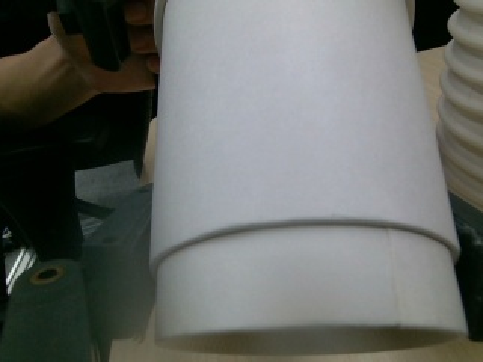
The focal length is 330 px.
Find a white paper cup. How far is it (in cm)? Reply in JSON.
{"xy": [301, 187], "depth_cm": 5.5}
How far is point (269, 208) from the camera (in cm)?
5.4
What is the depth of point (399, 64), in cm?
7.0
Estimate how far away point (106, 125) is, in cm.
39.1
